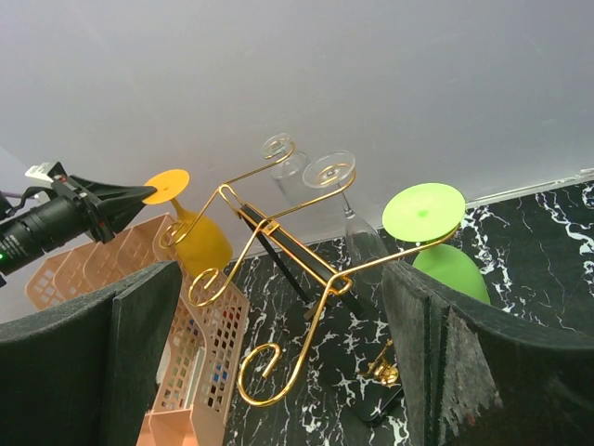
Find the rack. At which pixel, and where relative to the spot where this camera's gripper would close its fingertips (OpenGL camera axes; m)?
(279, 233), offset (-0.013, 0.008, -0.281)

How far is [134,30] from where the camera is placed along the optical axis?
60.6 cm

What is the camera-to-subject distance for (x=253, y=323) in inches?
28.98

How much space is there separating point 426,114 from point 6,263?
639 mm

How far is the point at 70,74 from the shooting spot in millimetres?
677

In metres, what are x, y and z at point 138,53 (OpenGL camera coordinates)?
(-0.278, 0.302, -0.632)

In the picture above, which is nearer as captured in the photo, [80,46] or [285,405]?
[285,405]

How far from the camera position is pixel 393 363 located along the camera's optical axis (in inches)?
20.79

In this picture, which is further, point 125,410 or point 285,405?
point 285,405

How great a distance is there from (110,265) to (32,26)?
43.5cm

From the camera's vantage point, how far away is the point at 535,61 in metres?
0.54

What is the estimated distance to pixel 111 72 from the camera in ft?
2.17

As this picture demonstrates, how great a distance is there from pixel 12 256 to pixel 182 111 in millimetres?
392

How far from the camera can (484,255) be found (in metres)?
0.61

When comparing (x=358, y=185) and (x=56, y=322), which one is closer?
(x=56, y=322)

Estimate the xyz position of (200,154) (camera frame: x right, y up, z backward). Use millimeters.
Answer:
(-203, 149, -757)

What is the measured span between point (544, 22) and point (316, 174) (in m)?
0.39

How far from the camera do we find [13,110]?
0.75 metres
